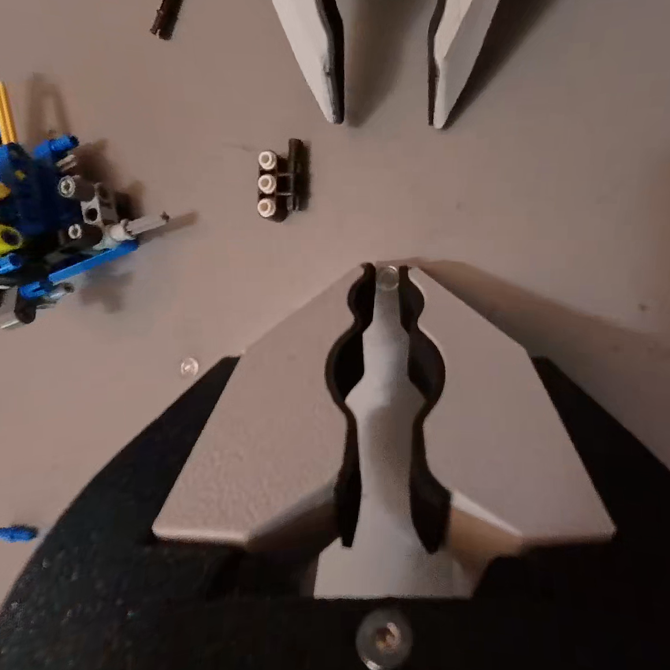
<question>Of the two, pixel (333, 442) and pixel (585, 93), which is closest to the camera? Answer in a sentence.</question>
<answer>Pixel (333, 442) and pixel (585, 93) differ in depth, and the closer of them is pixel (333, 442).</answer>
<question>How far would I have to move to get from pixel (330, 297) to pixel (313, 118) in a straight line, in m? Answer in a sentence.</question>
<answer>The direct distance between pixel (330, 297) and pixel (313, 118) works out to 0.080 m.</answer>
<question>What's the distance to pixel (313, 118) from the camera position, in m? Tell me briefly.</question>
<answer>The photo places pixel (313, 118) at a depth of 0.162 m.</answer>
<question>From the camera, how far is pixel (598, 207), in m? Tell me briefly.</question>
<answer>Pixel (598, 207) has a depth from the camera of 0.128 m.</answer>
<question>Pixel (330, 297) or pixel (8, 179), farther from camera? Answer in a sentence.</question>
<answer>Of the pair pixel (330, 297) and pixel (8, 179), the one farther out is pixel (8, 179).</answer>
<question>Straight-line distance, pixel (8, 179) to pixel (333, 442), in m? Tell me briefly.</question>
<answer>The Euclidean distance from pixel (8, 179) to pixel (333, 442) measures 0.159 m.</answer>
